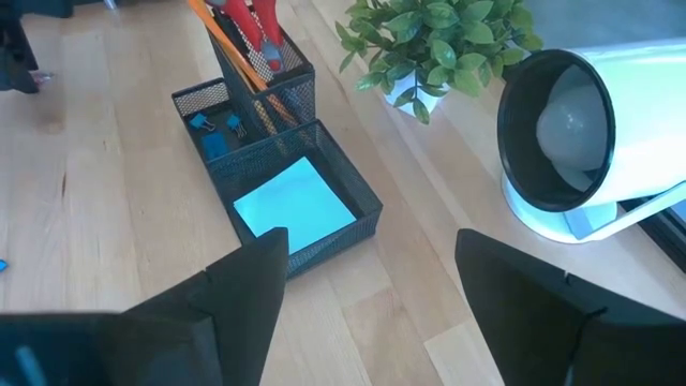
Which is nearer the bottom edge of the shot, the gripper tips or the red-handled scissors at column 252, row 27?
The gripper tips are nearer the bottom of the shot than the red-handled scissors at column 252, row 27.
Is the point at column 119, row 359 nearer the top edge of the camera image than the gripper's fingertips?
No.
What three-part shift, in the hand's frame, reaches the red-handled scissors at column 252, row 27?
0.076 m left, 0.080 m up and 0.179 m forward from the fingertips.
